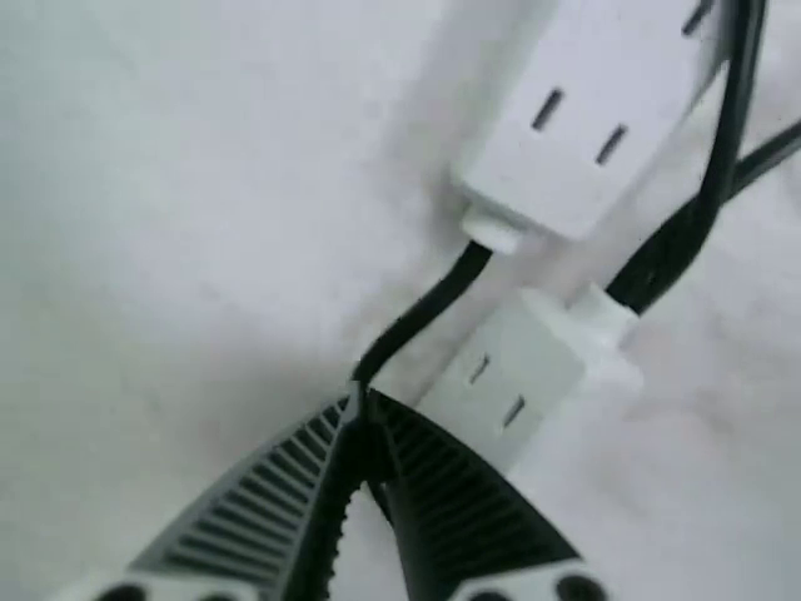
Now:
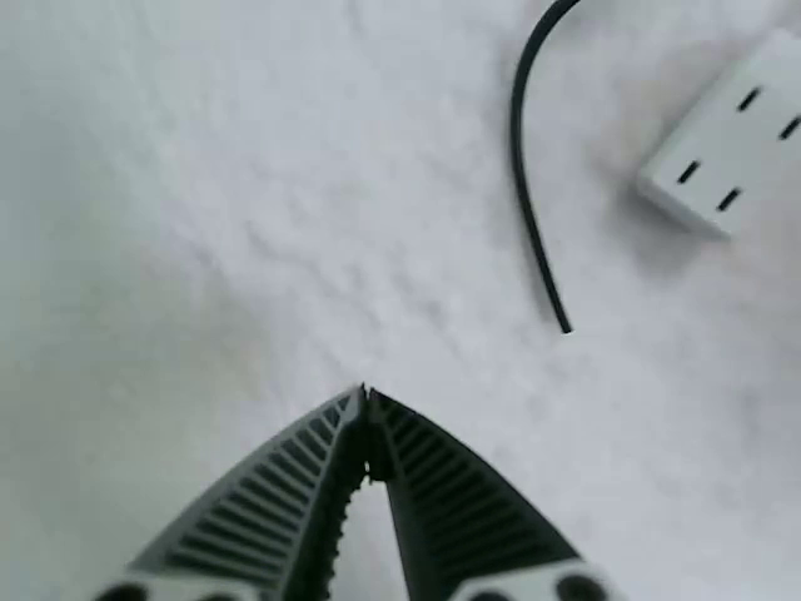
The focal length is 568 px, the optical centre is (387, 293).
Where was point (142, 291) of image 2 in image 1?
out of view
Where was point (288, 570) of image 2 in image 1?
on the gripper
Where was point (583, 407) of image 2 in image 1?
out of view
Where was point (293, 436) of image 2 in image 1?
on the gripper
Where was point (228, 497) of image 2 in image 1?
on the gripper
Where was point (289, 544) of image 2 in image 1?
on the gripper
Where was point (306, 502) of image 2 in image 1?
on the gripper
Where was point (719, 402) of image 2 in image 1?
out of view
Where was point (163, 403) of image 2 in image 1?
out of view
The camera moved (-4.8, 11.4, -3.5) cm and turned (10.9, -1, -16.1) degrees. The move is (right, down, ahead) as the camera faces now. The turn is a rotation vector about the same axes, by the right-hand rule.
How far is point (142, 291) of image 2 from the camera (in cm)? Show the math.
In image 1: out of view, so can't triangulate
Depth by eye ~ 18.2 cm
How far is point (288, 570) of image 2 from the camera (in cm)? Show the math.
In image 1: it moves with the camera, so can't triangulate
Depth by eye ~ 8.0 cm
